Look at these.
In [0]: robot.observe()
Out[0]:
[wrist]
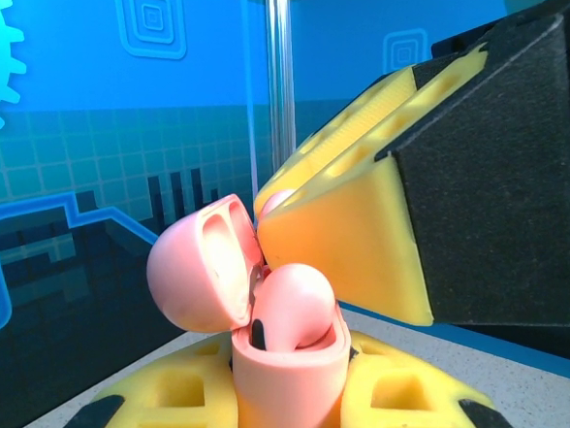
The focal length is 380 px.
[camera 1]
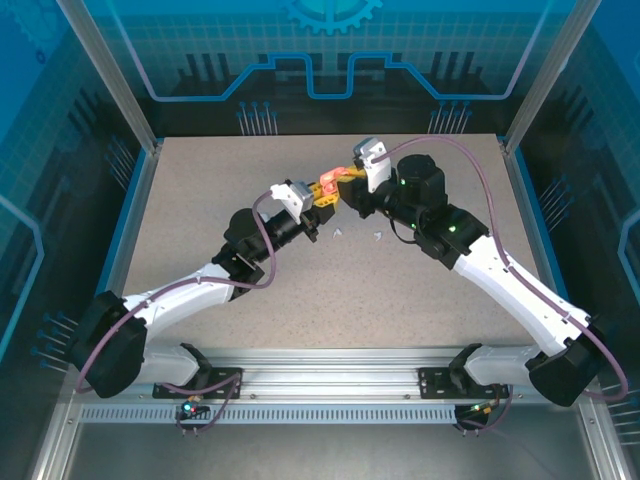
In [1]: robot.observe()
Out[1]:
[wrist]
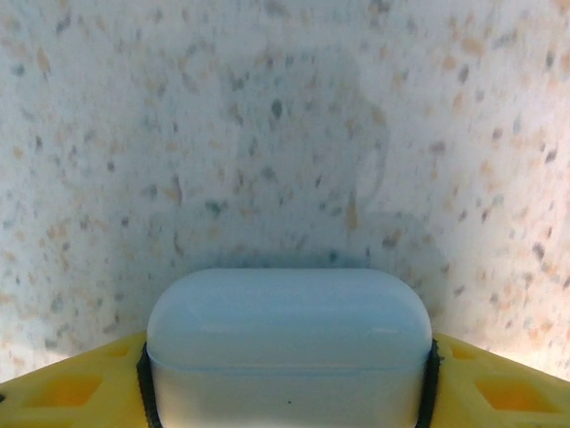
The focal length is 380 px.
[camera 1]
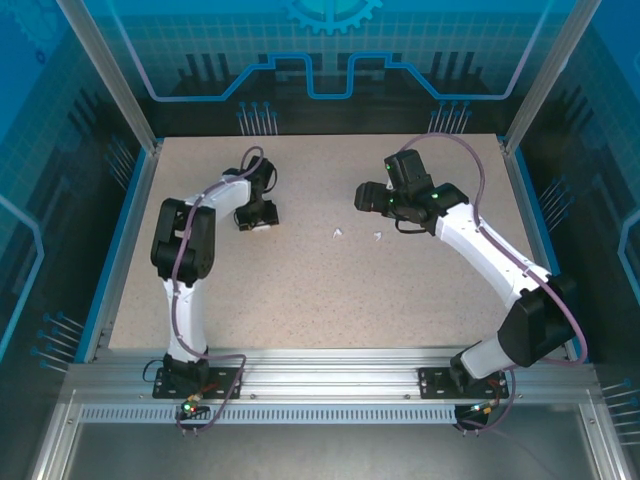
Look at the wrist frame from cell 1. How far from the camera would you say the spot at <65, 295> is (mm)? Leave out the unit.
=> 91
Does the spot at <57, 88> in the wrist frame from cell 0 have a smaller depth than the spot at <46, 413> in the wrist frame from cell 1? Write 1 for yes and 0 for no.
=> 0
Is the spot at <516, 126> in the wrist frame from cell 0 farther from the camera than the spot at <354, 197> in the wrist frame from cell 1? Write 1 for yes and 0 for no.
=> 0
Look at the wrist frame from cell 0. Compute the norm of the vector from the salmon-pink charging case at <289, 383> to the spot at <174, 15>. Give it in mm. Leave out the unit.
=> 668
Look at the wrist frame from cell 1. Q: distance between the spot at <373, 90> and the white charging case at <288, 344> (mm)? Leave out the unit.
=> 54
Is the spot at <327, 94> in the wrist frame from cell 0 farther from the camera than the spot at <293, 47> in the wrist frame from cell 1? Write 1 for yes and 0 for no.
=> 1
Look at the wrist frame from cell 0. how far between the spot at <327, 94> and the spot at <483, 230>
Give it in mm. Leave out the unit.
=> 722
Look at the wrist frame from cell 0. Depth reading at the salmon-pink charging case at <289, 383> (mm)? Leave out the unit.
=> 58
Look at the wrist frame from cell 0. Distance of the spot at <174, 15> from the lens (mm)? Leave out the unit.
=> 602
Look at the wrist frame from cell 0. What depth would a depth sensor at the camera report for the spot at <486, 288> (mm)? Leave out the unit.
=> 72
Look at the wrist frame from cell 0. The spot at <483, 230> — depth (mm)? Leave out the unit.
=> 69
